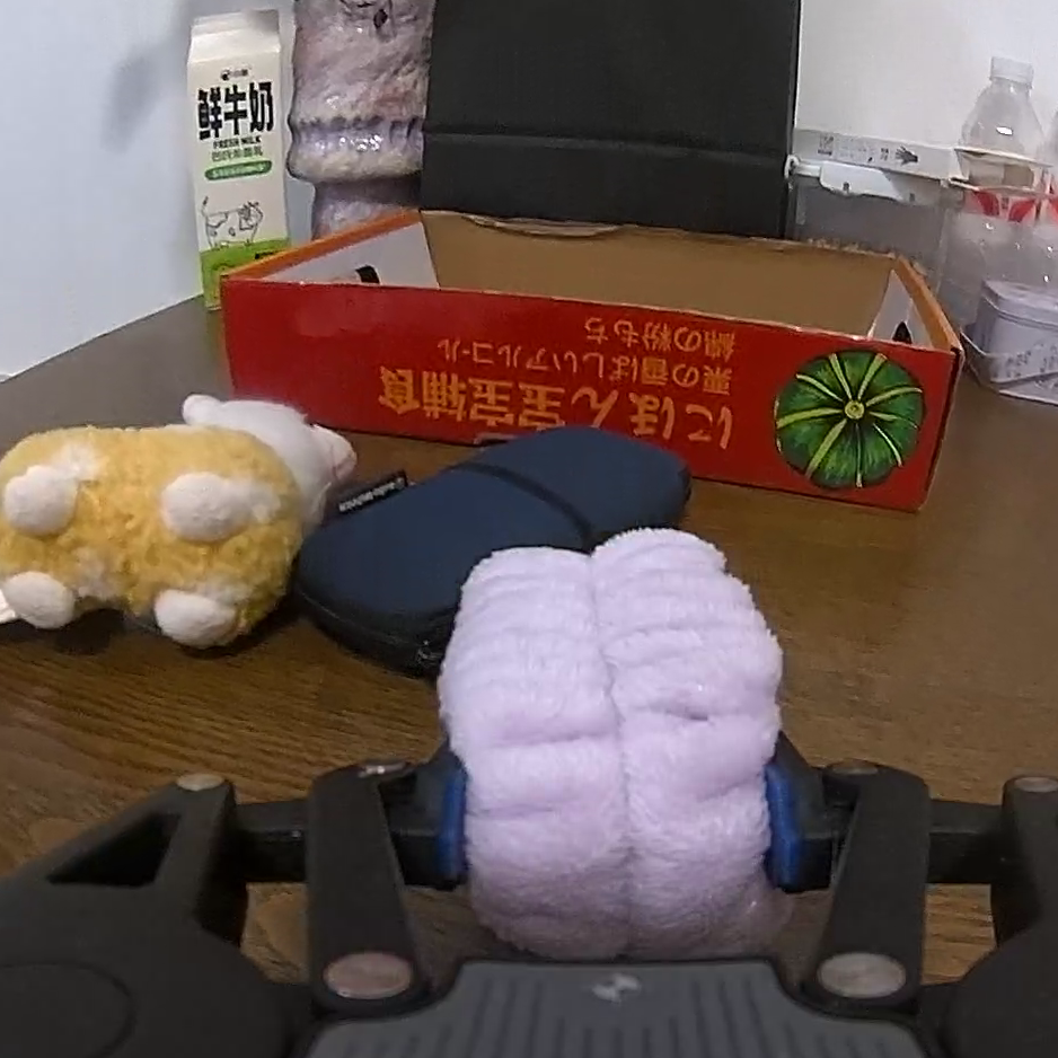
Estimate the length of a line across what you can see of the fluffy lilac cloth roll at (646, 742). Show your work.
Real span: about 4.6 cm
Edges: (448, 744), (777, 742)
Apparent span = sqrt((777 - 448)^2 + (744 - 742)^2) = 329 px
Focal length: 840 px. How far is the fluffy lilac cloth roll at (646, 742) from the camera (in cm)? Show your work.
Depth = focal length * real span / apparent span = 840 * 4.6 / 329 = 11.7 cm
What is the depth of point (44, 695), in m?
0.200
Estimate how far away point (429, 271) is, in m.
0.550
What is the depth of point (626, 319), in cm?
31.7
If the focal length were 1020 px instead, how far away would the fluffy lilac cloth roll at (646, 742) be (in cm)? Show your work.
Depth = focal length * real span / apparent span = 1020 * 4.6 / 329 = 14.3 cm
